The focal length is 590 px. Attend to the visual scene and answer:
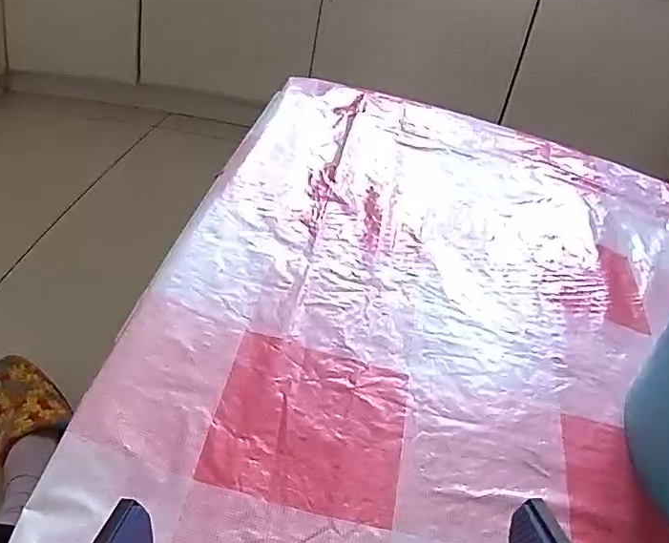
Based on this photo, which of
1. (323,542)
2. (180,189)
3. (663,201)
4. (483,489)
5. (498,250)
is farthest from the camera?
(180,189)

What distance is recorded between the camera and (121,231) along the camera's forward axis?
36.26 inches

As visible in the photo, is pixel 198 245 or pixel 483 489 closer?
pixel 483 489

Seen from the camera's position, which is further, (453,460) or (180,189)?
(180,189)

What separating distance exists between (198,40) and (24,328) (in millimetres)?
675

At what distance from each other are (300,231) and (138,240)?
2.453ft

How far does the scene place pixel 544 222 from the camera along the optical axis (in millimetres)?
277

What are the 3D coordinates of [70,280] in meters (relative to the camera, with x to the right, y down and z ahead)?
(-0.394, 0.004, 0.818)

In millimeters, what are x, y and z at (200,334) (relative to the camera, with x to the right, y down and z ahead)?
(-41, 19, 176)

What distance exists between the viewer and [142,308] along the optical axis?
0.580ft

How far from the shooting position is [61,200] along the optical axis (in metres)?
0.96

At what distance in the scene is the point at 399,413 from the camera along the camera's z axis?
17.1 cm

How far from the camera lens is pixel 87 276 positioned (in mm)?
829

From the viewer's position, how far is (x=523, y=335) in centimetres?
21.0

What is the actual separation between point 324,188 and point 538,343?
11.1cm

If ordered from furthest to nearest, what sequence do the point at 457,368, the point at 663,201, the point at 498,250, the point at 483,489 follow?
the point at 663,201, the point at 498,250, the point at 457,368, the point at 483,489

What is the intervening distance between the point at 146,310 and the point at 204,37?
1061 millimetres

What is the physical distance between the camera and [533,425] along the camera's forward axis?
0.581 ft

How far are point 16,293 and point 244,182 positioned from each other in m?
0.69

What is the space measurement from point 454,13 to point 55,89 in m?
0.89

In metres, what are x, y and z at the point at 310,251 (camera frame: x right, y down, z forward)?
(-0.009, -0.008, 0.219)

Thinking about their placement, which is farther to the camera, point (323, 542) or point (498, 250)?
point (498, 250)

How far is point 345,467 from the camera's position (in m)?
0.15
